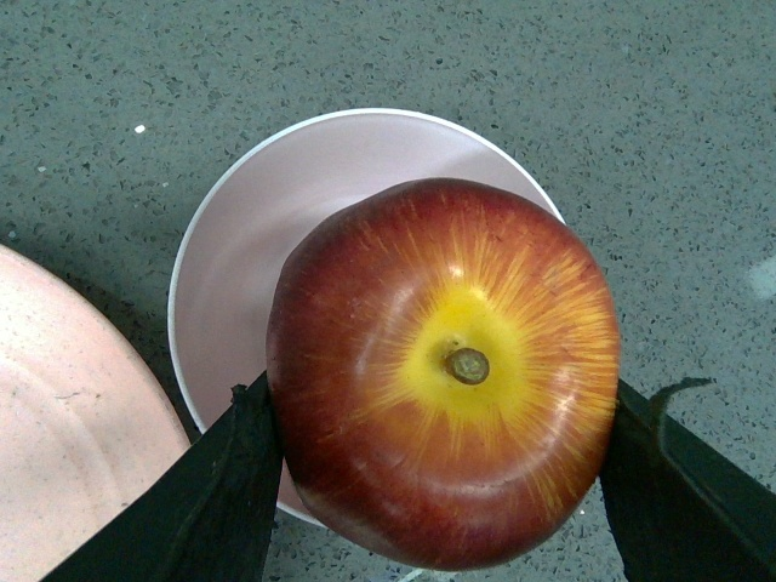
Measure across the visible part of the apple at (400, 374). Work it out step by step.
Physical size ≈ 6.2 cm
Endpoints: (268, 374), (617, 374)
Apparent size = 617 - 268 = 349 px
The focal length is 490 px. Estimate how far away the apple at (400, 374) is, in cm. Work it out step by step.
Depth = focal length × physical size / apparent size = 490 × 6.2 / 349 = 8.7 cm
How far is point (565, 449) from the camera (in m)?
0.081
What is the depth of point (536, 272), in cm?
8.4
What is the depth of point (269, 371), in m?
0.087
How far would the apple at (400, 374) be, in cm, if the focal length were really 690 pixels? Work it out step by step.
Depth = focal length × physical size / apparent size = 690 × 6.2 / 349 = 12.3 cm
